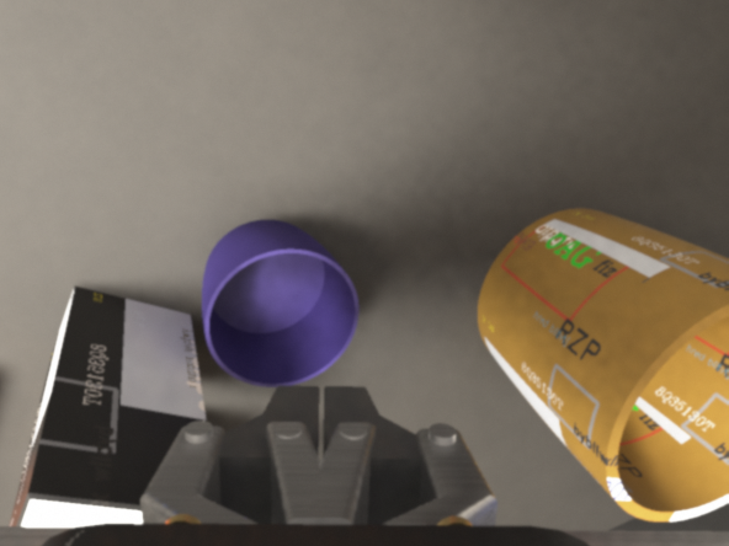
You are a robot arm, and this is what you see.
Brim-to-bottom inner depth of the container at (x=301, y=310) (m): 0.03 meters
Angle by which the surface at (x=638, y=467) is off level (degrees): 89°
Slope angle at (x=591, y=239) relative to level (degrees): 86°
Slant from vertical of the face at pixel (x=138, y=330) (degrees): 0°
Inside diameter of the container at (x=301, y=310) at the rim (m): 0.05 meters
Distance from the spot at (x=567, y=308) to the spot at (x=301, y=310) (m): 0.09 meters
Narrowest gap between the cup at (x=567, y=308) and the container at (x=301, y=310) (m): 0.06 meters
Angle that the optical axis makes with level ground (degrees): 58°
